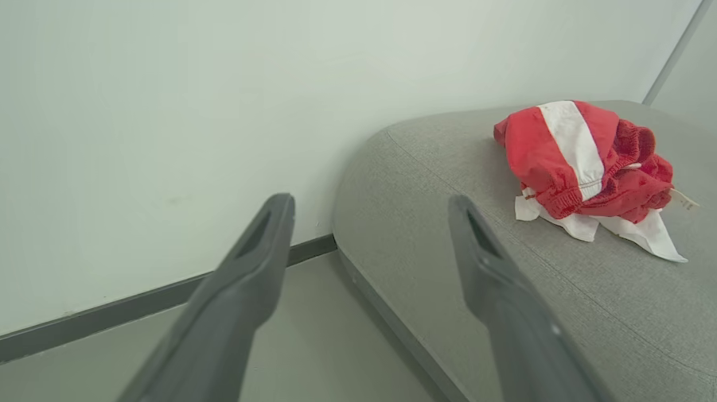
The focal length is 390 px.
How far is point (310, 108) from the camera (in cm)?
56.8
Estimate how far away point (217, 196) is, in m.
0.56
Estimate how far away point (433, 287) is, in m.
0.50
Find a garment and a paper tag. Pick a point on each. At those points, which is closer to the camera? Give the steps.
Garment: pixel (594, 174), depth ≈ 35.2 cm
Paper tag: pixel (689, 206), depth ≈ 53.4 cm
Depths: 35.2 < 53.4
Closer to the camera: garment
